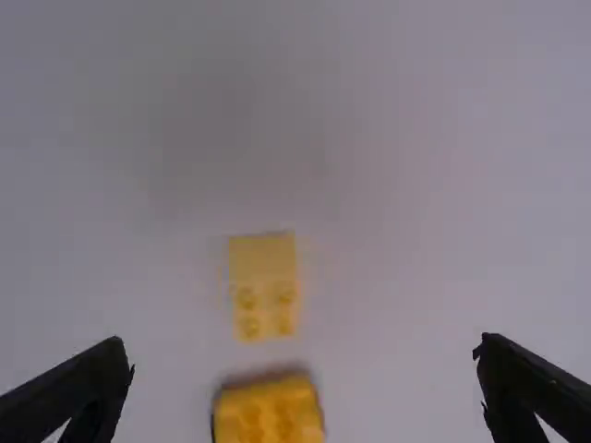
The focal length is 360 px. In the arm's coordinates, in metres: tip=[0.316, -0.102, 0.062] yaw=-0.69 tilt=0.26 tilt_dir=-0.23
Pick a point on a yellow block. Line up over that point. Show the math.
Yellow block: at (263, 287)
Spot straight below the gripper: (262, 236)
Gap right in the image ~ -0.003 m
Gap up in the image ~ -0.019 m
Image right, in the arm's axes = (cos(yaw), sin(yaw)) = (cos(-0.69), sin(-0.69)) = (0.771, -0.637)
Image up, in the arm's axes = (-sin(yaw), cos(yaw)) = (0.637, 0.771)
Move = gap right * image right + gap up * image up = -0.003 * (0.771, -0.637) + (-0.019) * (0.637, 0.771) = (-0.014, -0.013) m
New position = tip + move = (0.316, -0.102) + (-0.014, -0.013) = (0.302, -0.115) m
Distance to move = sqrt((-0.014)**2 + (-0.013)**2) = 0.019 m
Lined up before the move (within 0.02 m)? 0.019 < 0.02, so yes
